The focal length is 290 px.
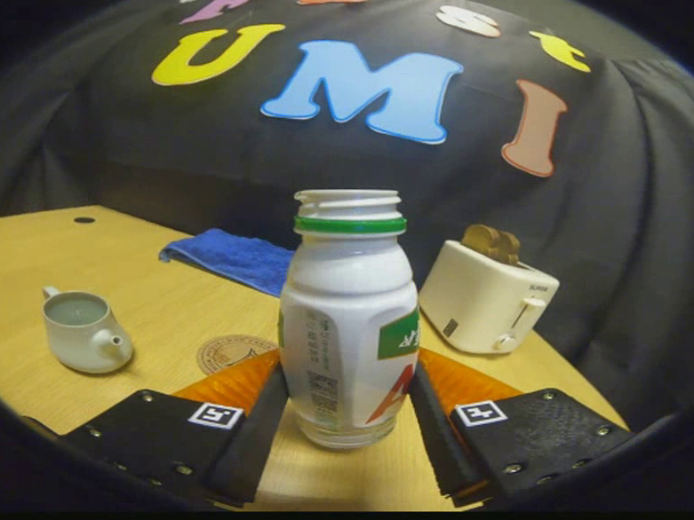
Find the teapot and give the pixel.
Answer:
[82,331]

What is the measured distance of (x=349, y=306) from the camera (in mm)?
92

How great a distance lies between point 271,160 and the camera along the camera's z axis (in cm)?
52.7

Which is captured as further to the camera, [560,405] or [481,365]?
[481,365]

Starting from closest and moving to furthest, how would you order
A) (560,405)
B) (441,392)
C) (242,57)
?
(560,405) → (441,392) → (242,57)

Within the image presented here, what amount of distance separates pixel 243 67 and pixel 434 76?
1.324 feet

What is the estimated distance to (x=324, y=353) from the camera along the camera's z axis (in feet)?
0.323

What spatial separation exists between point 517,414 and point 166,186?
71.9cm

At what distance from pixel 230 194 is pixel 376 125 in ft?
1.083

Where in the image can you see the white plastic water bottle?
(348,320)

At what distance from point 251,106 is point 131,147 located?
33.6cm

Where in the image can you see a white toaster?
[486, 298]

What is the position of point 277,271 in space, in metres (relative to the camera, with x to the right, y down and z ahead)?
(-0.106, 0.018, 0.442)

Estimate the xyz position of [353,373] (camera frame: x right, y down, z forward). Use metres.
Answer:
(0.003, 0.046, 0.099)

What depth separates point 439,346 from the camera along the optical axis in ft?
1.192

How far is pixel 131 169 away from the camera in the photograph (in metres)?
0.539

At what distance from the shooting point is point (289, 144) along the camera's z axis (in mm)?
514

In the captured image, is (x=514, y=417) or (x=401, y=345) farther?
(x=401, y=345)

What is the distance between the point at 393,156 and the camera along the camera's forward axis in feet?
1.701

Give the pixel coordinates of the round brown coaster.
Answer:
[233, 352]

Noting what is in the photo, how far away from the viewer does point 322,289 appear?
0.310 ft
